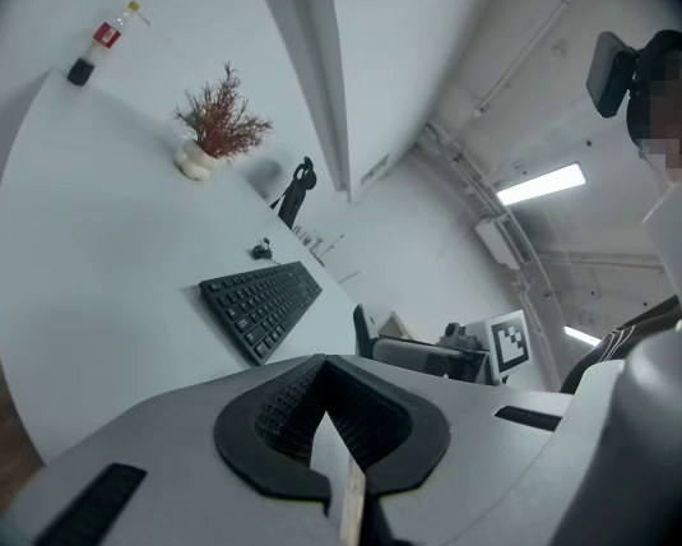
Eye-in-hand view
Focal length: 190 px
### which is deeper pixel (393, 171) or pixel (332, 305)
pixel (393, 171)

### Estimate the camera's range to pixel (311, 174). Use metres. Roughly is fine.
1.2

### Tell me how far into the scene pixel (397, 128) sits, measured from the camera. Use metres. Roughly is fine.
1.8

